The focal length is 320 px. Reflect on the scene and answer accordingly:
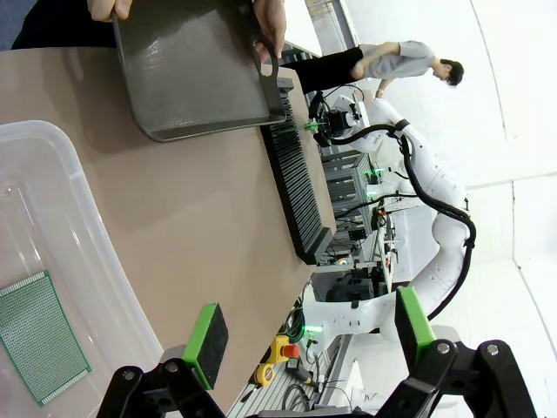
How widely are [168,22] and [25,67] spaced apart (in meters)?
0.214

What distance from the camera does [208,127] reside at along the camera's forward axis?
437mm

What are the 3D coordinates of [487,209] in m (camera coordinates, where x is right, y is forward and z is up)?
(2.988, 3.827, 0.061)

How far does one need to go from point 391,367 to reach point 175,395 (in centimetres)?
340.4

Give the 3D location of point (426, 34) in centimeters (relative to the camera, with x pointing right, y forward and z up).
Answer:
(189.8, 327.3, 229.5)

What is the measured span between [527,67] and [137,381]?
15.690ft

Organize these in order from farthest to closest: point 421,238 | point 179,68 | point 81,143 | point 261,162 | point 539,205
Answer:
point 539,205, point 421,238, point 261,162, point 179,68, point 81,143

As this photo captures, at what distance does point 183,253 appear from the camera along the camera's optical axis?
448mm

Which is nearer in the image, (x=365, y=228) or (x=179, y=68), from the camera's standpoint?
(x=179, y=68)

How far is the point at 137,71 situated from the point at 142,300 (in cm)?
28.4

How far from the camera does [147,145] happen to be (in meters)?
0.409

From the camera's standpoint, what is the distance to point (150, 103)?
0.353 meters

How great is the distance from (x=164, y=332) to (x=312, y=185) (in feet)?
2.195

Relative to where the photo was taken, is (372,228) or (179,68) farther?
(372,228)

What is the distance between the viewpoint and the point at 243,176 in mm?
631

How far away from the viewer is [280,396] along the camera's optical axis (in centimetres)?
87.7

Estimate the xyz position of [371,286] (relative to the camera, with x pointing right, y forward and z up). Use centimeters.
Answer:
(88.9, 289.4, -70.4)

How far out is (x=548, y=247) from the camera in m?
3.542

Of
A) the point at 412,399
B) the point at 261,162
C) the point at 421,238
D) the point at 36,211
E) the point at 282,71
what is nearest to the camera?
the point at 412,399

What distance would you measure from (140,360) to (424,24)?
4.399 meters

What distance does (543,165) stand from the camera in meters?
3.248

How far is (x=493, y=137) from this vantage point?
11.358 feet

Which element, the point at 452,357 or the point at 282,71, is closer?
the point at 452,357
